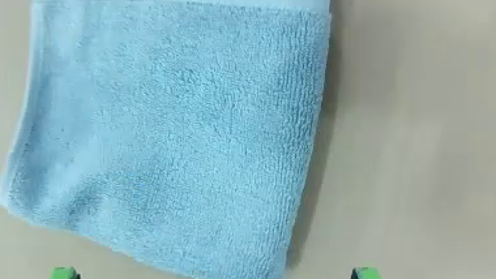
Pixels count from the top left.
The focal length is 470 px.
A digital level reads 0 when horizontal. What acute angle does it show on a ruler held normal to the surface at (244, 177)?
83 degrees.

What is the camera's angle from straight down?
24 degrees.

